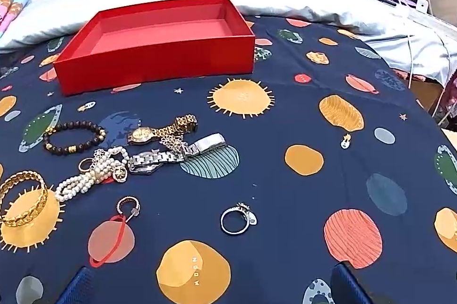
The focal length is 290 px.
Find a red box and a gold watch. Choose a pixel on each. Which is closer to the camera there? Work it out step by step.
Red box: pixel (125, 31), depth ≈ 46.3 cm
Gold watch: pixel (183, 125), depth ≈ 26.3 cm
Comparison: 26.3 < 46.3
Closer: gold watch
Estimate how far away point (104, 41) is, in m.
0.44
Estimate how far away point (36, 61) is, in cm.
43.5
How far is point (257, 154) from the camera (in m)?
0.25
